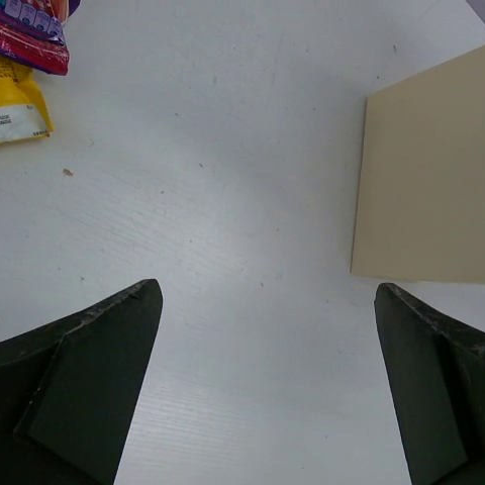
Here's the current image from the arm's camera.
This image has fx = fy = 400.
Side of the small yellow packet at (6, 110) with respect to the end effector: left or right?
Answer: left
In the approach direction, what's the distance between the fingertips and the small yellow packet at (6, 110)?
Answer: 14.9 cm
